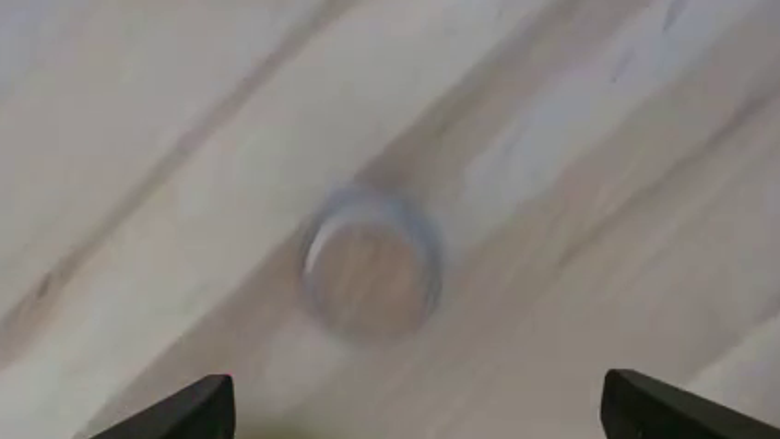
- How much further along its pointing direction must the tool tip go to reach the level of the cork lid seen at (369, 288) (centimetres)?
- ~10.1 cm.
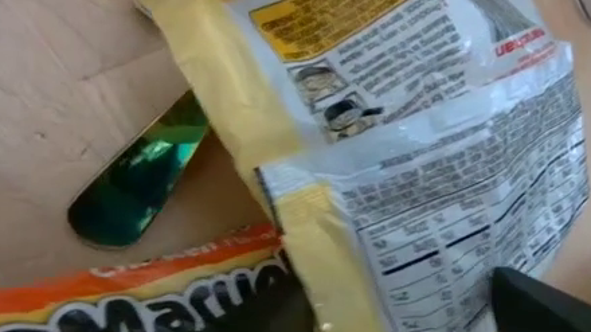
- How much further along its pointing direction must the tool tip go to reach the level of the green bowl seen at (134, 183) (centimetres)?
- ~0.8 cm.
